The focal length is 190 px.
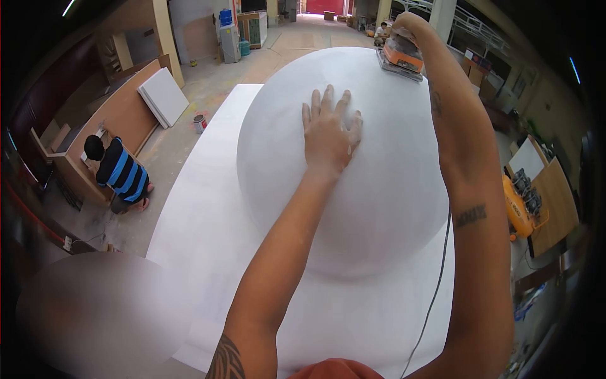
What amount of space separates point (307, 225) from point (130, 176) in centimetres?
178.9

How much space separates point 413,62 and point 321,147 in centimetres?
31.1

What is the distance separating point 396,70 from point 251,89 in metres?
1.105

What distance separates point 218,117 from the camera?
3.365 ft

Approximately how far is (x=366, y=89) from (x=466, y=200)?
299mm

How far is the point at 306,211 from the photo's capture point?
0.265 m

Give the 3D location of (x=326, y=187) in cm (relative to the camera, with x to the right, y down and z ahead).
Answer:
(4.1, 1.0, 29.9)

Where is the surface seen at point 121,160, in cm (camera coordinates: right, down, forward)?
(-153.4, -18.3, 111.9)

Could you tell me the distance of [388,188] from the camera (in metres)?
0.342

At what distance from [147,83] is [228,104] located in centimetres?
193.3

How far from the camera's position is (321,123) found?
0.328m

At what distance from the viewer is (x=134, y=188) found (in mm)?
1290

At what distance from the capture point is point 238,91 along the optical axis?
1.229 m

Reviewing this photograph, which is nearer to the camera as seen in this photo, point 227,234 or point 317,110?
point 317,110

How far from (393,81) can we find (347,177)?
24.7 centimetres

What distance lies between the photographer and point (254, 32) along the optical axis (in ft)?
12.680

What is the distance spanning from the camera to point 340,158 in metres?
0.317

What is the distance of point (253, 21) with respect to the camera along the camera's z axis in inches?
146.53

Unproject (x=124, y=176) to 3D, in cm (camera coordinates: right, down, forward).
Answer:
(-157.3, -4.5, 119.3)
